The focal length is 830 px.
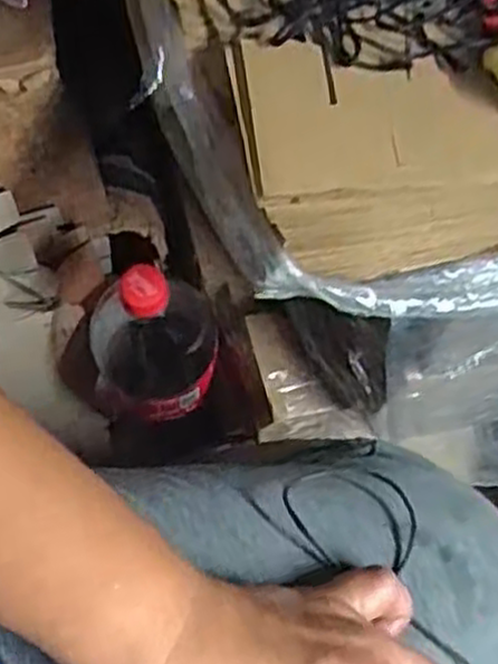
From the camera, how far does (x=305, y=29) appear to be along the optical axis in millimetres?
399

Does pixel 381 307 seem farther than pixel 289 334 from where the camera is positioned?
No

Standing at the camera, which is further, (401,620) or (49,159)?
(49,159)

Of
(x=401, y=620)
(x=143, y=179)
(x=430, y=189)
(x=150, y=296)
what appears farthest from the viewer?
(x=143, y=179)

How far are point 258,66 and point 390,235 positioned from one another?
98 millimetres

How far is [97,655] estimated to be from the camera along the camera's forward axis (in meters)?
0.229

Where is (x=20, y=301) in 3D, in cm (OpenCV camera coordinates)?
(-16.5, -2.2, 59.6)

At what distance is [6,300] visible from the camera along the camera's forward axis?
0.591 metres

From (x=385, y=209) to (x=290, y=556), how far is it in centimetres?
16.2

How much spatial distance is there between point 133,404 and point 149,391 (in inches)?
0.74

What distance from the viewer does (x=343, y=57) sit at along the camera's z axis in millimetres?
394

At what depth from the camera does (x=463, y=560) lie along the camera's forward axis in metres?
0.328

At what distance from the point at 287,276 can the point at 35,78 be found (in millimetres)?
213

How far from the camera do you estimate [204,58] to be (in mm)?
408

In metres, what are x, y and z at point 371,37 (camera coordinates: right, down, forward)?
(0.055, -0.133, 0.397)

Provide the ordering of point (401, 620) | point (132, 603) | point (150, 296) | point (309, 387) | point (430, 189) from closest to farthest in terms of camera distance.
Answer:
point (132, 603), point (401, 620), point (430, 189), point (150, 296), point (309, 387)

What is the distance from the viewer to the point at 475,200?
388 mm

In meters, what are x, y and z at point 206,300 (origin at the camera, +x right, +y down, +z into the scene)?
(-0.033, -0.023, 0.638)

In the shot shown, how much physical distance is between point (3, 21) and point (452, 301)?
0.317 metres

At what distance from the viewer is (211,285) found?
2.080ft

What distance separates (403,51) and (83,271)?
311mm

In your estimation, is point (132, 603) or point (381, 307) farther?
point (381, 307)

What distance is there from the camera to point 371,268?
40.2 centimetres
